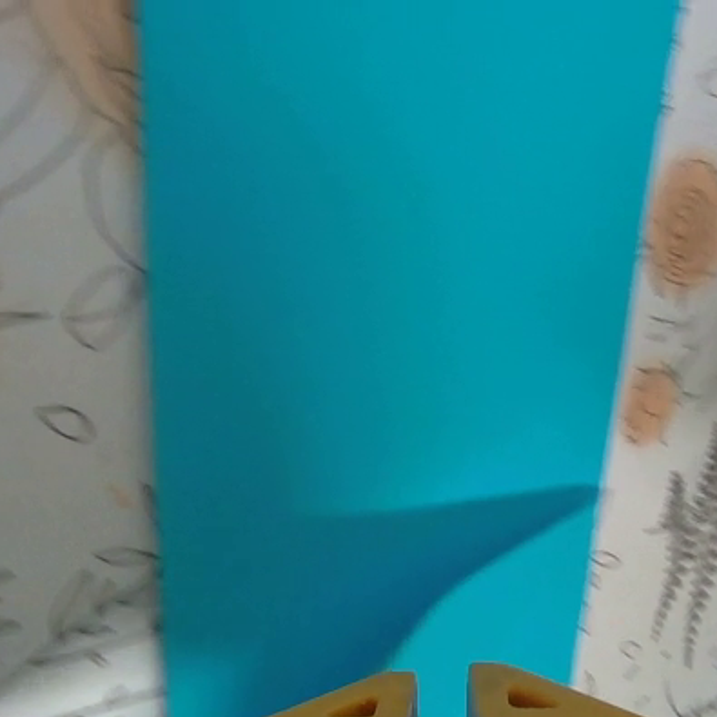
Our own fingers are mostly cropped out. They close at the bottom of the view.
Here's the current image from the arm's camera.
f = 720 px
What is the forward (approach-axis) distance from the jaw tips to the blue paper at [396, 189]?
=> 0.041 meters
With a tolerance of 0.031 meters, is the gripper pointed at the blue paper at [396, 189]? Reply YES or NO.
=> NO
